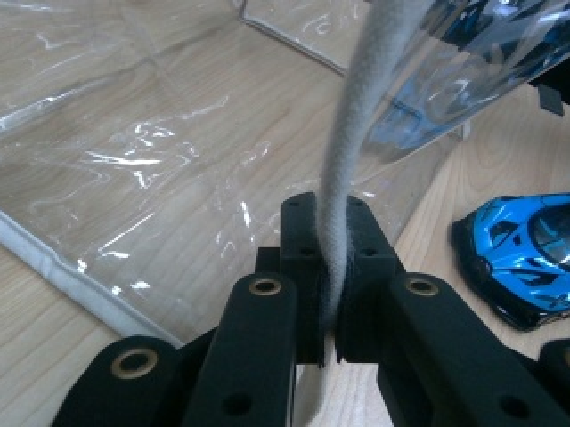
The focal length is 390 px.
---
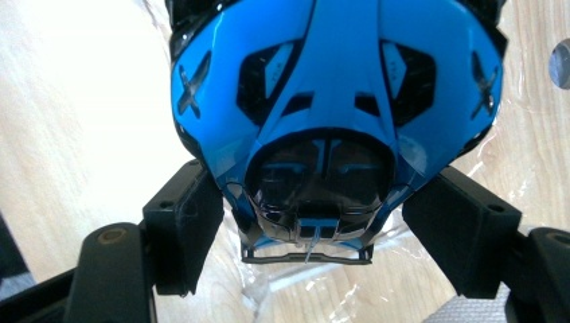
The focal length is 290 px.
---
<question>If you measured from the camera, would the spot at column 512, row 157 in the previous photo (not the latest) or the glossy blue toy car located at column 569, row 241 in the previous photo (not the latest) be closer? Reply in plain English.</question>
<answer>The glossy blue toy car located at column 569, row 241 in the previous photo (not the latest).</answer>
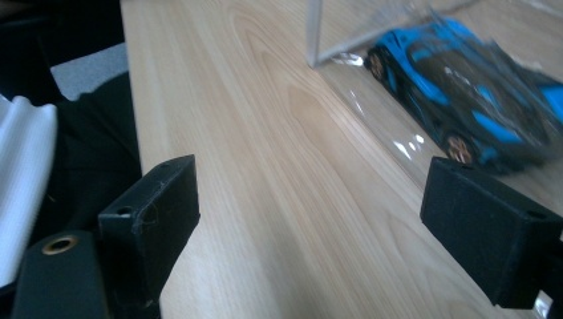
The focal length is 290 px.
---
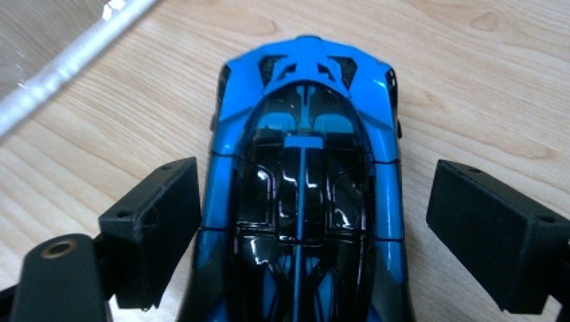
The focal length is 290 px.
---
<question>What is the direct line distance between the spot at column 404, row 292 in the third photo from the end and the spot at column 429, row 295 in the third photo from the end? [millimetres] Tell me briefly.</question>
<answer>Around 30 mm, point to point.</answer>
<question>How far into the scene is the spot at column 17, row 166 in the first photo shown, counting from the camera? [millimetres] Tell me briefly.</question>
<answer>Looks like 185 mm.</answer>
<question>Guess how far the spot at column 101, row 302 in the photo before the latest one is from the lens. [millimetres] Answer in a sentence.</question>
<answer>It's about 47 mm away.</answer>
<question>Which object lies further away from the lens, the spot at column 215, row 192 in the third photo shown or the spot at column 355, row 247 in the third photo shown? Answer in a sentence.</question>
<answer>It's the spot at column 215, row 192 in the third photo shown.</answer>
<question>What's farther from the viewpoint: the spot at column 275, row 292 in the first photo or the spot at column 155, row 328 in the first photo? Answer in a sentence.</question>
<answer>The farther one is the spot at column 155, row 328 in the first photo.</answer>
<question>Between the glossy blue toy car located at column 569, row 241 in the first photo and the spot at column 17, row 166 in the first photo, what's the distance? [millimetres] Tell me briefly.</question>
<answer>Just about 278 mm.</answer>
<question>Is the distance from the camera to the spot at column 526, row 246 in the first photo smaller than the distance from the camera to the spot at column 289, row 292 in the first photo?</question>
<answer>No</answer>
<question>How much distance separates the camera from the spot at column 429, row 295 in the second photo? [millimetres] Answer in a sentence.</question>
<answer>The spot at column 429, row 295 in the second photo sits about 293 mm away.</answer>
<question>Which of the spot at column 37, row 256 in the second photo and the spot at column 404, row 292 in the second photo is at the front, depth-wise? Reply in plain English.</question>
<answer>Closer: the spot at column 37, row 256 in the second photo</answer>
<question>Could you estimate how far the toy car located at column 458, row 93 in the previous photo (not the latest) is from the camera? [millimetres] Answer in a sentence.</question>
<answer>It's 164 mm away.</answer>
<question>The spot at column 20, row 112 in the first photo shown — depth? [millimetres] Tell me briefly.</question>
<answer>Estimated at 207 mm.</answer>
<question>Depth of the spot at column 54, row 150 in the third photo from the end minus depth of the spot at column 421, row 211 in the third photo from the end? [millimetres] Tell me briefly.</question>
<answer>Looks like 126 mm.</answer>
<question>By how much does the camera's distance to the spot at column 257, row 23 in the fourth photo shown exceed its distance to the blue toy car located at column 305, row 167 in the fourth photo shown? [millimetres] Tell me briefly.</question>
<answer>About 75 mm.</answer>
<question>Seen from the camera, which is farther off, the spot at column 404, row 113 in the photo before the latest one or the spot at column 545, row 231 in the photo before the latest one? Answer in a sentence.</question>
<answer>The spot at column 404, row 113 in the photo before the latest one is farther.</answer>
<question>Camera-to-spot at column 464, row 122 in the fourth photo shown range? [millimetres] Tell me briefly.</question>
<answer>Close to 125 mm.</answer>
